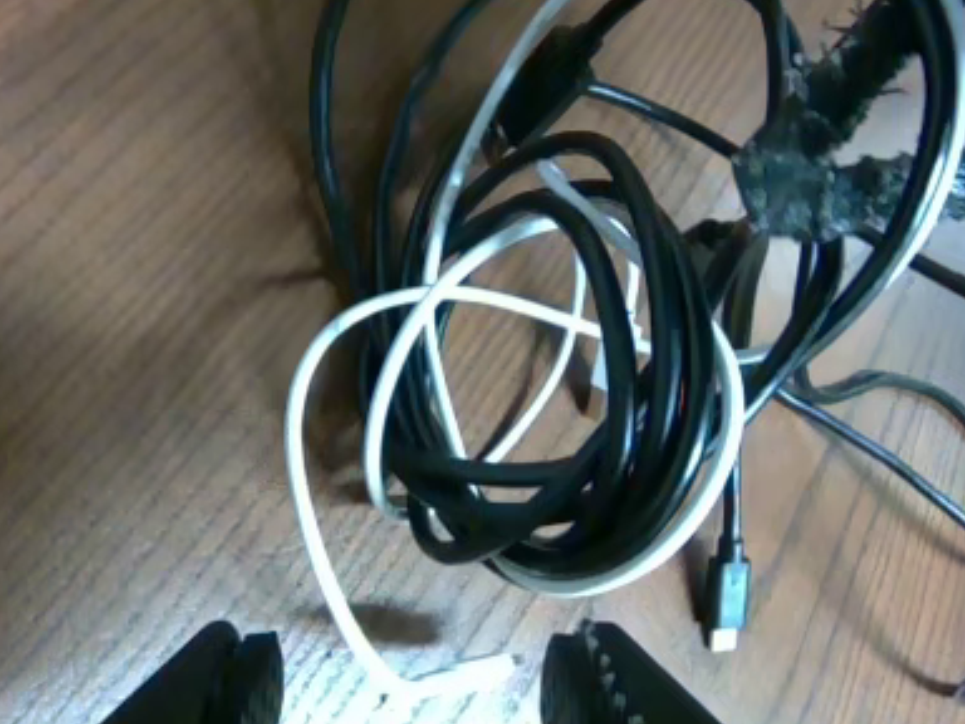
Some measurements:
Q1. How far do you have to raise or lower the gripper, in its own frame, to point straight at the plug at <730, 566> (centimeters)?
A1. In the gripper's frame, the vertical correction needed to align with the plug at <730, 566> is 7.7 cm down.

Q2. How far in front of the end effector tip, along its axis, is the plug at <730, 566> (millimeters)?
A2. Along the gripper's pointing direction, the plug at <730, 566> lies ahead of the fingertips by 113 mm.

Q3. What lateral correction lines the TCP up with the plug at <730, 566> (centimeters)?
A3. Laterally, the plug at <730, 566> lies away from the gripper tips by 8.9 cm right.

